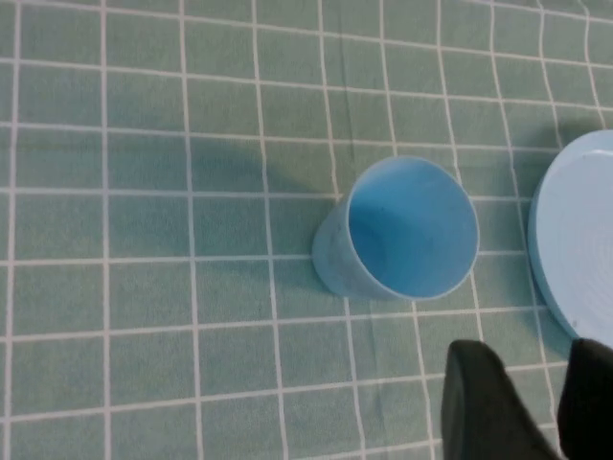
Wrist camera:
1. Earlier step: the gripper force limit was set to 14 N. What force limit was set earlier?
The gripper force limit was set to 14 N.
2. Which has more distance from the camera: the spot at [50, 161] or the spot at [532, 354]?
the spot at [532, 354]
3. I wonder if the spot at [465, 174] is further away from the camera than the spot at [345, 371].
yes
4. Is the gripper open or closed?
The gripper looks open, with a gap between its dark fingers.
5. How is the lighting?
The lighting is dim and soft, with faint shadows.
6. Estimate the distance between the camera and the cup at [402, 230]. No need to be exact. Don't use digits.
three hundred ninety-eight millimetres
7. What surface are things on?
A green cloth with a pale grid pattern
